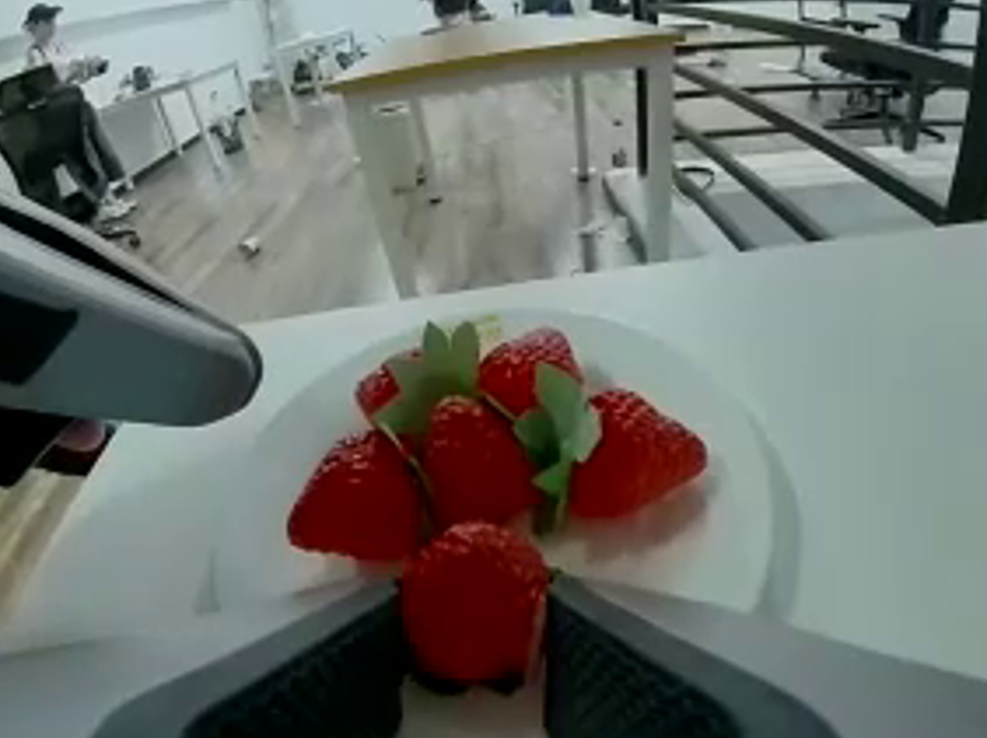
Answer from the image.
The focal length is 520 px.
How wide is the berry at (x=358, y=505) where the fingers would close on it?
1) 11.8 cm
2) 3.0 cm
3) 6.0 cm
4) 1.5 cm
2) 3.0 cm

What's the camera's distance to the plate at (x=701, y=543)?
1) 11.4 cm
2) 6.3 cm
1) 11.4 cm

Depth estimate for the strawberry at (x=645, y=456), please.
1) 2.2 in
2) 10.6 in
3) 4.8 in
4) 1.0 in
3) 4.8 in

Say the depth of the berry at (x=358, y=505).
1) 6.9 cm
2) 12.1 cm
2) 12.1 cm

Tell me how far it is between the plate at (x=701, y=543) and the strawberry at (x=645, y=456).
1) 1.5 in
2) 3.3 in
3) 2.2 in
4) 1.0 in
4) 1.0 in

